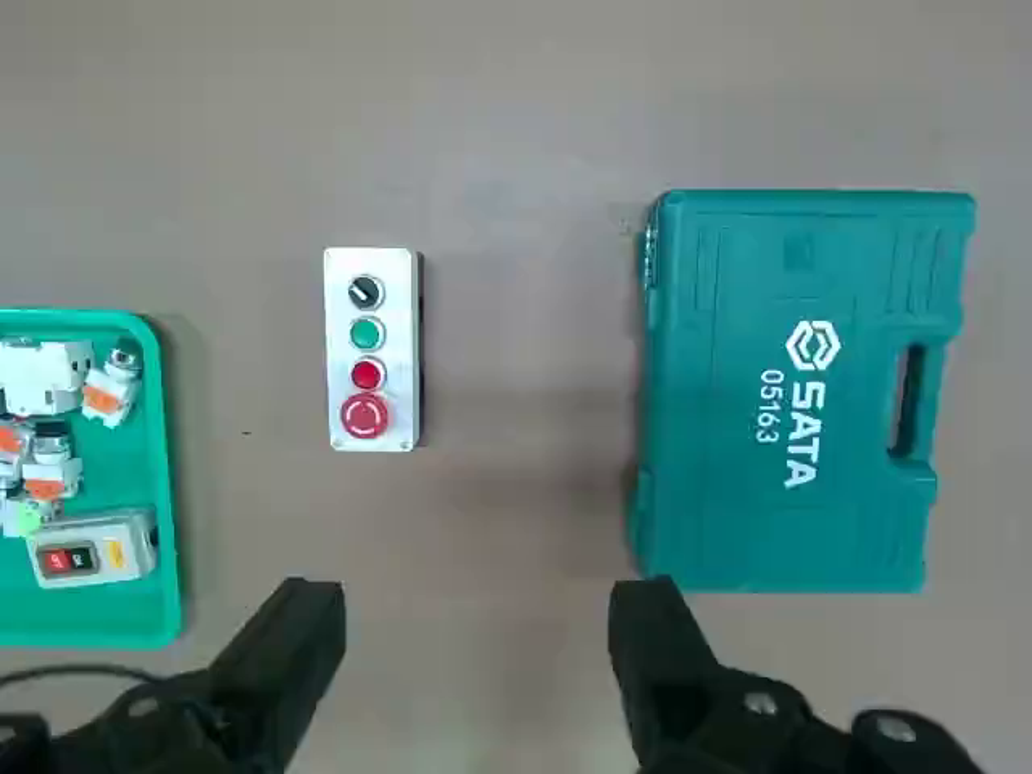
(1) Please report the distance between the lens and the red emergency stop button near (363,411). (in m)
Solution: about 0.508 m
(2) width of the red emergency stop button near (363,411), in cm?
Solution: about 3.6 cm
